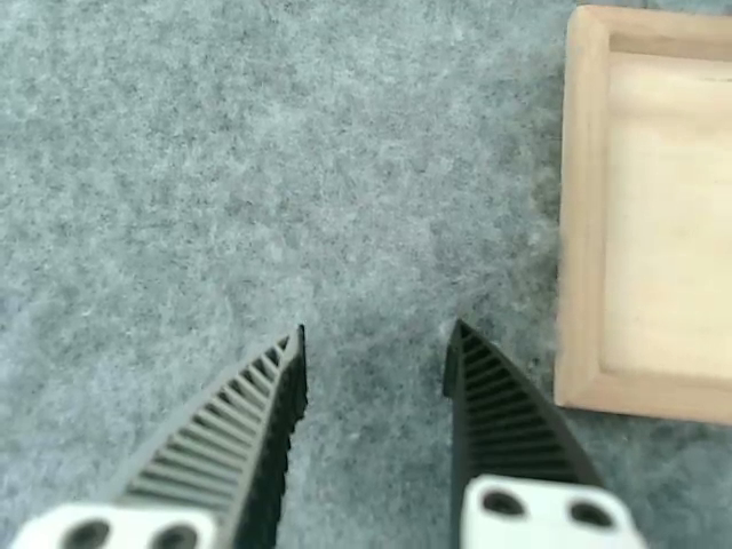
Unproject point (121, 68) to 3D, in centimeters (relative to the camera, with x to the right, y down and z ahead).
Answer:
(-7.9, -6.8, 16.8)

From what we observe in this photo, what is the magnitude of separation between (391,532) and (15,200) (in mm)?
148

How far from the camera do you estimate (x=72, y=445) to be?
0.14m

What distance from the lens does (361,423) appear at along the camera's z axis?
0.476 ft

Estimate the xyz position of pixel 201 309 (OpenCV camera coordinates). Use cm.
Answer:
(-4.9, 0.9, 15.2)

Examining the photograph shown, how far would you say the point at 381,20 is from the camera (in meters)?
0.17

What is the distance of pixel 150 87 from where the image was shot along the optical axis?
6.55 inches

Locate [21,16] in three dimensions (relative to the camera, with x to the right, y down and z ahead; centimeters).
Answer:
(-11.6, -8.8, 17.1)

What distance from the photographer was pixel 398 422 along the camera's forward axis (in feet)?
0.47

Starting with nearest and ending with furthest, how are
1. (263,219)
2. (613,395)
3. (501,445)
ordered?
1. (501,445)
2. (613,395)
3. (263,219)

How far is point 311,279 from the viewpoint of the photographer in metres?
0.15

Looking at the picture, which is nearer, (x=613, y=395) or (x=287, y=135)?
(x=613, y=395)

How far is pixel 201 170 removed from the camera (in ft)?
0.53

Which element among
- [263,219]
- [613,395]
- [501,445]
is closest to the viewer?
[501,445]

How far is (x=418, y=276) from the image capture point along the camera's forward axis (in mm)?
153

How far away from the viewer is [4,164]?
0.529ft

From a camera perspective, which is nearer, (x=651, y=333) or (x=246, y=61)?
(x=651, y=333)

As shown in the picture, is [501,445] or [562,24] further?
[562,24]

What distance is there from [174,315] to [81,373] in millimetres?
30

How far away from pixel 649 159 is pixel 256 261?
0.401 feet

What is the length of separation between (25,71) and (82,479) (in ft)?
0.42

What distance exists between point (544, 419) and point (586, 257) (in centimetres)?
6.3

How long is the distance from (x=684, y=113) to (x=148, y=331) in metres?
0.17
